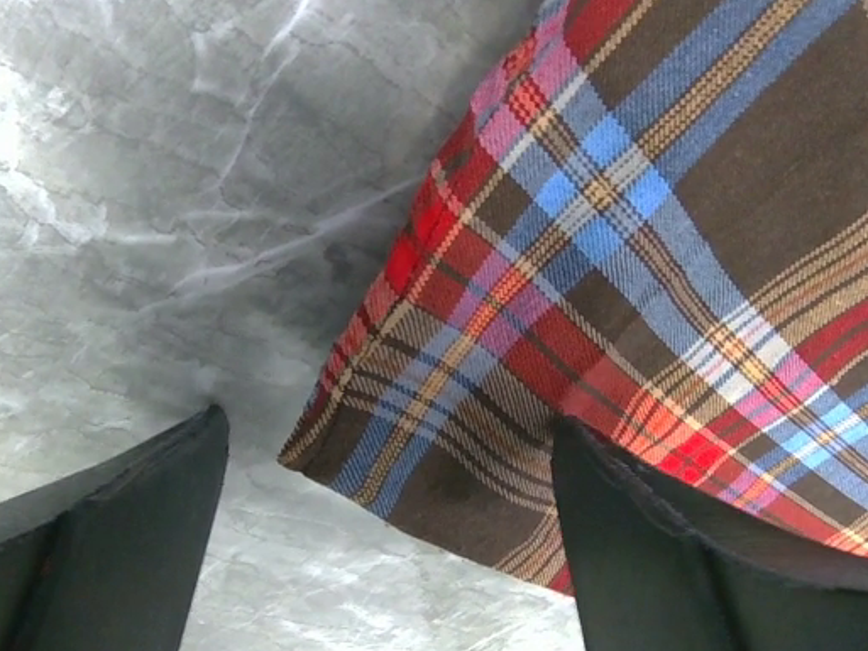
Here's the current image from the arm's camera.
fingertip-to-plaid cloth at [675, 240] lateral offset: 0.060 m to the right
